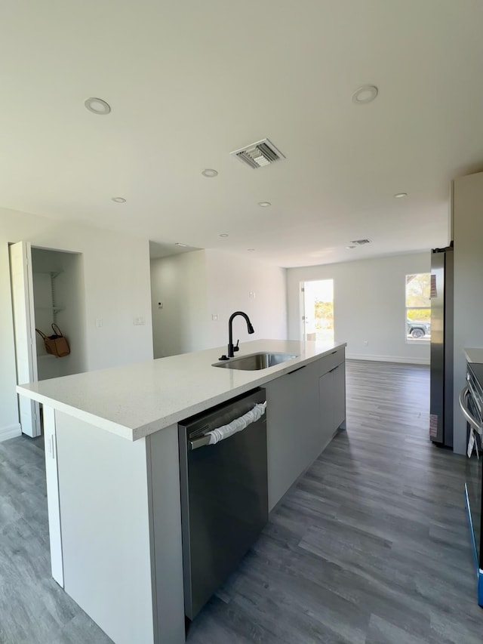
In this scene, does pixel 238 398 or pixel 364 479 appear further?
pixel 364 479

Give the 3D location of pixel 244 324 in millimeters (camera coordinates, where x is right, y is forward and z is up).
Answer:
(76, 6469, -51)

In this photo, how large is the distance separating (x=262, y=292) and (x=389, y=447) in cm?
502

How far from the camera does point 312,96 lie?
5.24ft

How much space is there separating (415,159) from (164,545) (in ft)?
9.77

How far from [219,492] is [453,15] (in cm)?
218

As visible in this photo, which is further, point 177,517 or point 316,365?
point 316,365

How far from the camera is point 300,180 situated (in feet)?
8.79

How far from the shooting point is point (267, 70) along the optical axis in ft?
4.68

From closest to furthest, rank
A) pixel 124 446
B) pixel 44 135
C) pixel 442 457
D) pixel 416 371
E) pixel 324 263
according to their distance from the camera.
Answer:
1. pixel 124 446
2. pixel 44 135
3. pixel 442 457
4. pixel 416 371
5. pixel 324 263

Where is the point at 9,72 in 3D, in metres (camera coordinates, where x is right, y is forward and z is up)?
(-1.13, 1.40, 1.21)

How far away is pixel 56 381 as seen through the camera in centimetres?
151

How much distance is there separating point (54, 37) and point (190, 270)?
4584 mm

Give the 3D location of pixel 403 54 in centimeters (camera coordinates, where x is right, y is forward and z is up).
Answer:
(76, 135, 125)

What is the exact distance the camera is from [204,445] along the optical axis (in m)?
1.10

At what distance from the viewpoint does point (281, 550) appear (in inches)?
60.7

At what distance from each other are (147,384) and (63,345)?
3.26 metres

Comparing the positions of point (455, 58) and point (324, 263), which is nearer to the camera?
point (455, 58)

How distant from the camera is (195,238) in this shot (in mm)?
4723

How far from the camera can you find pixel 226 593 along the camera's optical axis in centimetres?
131

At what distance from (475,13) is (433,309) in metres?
2.12

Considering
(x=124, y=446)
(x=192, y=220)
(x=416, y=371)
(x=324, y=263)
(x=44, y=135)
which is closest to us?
(x=124, y=446)

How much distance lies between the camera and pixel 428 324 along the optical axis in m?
6.40
